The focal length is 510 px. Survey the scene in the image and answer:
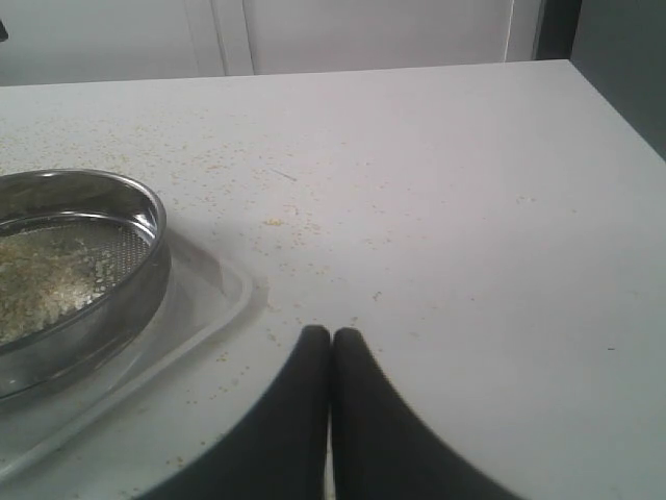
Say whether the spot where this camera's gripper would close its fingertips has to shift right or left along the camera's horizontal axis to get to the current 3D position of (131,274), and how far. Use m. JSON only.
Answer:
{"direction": "left", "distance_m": 0.113}

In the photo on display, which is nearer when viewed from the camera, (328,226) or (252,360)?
(252,360)

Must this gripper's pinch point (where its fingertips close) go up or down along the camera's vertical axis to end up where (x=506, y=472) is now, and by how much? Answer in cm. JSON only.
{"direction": "down", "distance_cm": 8.3}

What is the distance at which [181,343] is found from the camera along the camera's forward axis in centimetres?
31.7

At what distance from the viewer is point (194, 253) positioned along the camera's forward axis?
38.2cm

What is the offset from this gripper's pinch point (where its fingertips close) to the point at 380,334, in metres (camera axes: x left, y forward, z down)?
(-0.031, 0.195, 0.034)

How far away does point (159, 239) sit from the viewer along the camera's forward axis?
32.7 centimetres

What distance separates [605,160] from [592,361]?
9.41 inches

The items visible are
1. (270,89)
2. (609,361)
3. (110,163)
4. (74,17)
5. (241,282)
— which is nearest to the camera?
(609,361)

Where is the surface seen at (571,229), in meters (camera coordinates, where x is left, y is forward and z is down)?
(-0.180, 0.387, 0.001)

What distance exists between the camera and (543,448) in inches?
9.96

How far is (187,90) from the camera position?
2.155ft

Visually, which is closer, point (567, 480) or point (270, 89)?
point (567, 480)

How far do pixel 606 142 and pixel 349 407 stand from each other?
49.3 cm

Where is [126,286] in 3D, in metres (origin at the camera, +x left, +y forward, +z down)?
(0.116, 0.291, 0.033)

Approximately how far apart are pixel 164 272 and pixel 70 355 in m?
0.082

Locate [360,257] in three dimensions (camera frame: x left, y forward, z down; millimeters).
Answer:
(-21, 374, 22)

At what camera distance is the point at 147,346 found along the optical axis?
0.313m

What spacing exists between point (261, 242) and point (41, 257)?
0.496 ft

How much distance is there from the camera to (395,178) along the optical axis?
45.8 centimetres

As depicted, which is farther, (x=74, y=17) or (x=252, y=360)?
(x=74, y=17)

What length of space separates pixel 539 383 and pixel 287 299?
0.160 metres

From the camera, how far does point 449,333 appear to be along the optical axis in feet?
1.027

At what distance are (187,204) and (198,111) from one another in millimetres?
196

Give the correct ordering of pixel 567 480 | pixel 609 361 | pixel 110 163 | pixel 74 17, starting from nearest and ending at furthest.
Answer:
pixel 567 480 < pixel 609 361 < pixel 110 163 < pixel 74 17

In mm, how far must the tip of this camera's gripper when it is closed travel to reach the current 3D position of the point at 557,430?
193

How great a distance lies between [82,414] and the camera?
274 mm
